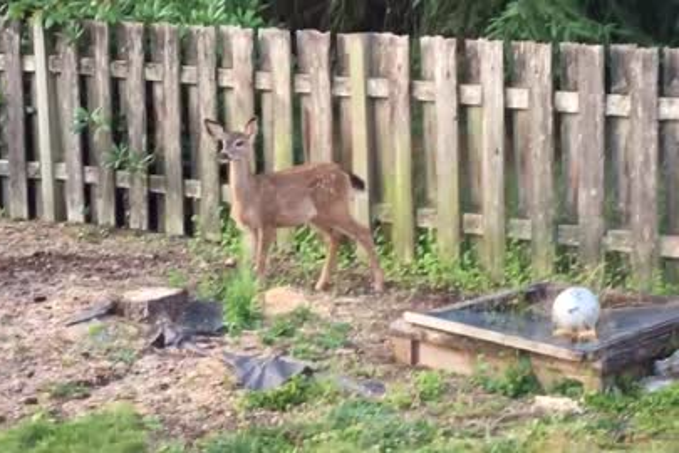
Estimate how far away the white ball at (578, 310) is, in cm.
843.8
